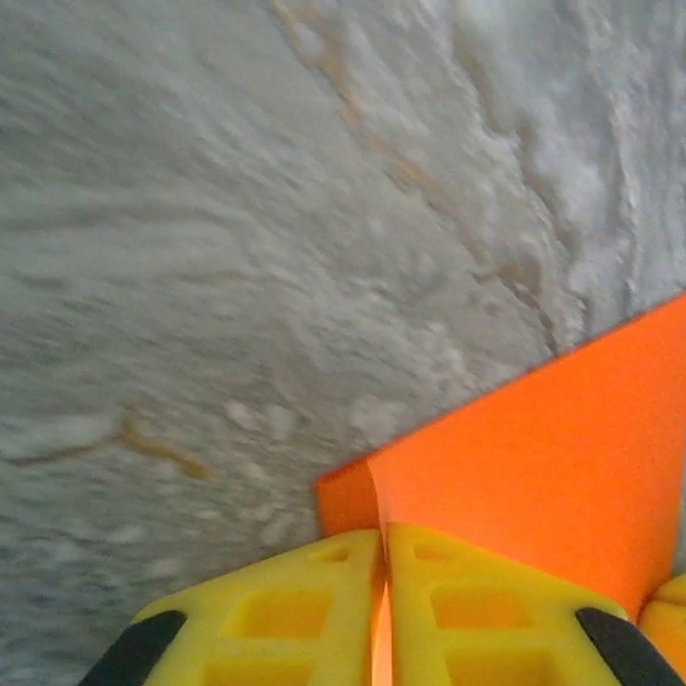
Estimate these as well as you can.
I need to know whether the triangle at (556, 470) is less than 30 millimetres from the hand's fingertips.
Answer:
Nope
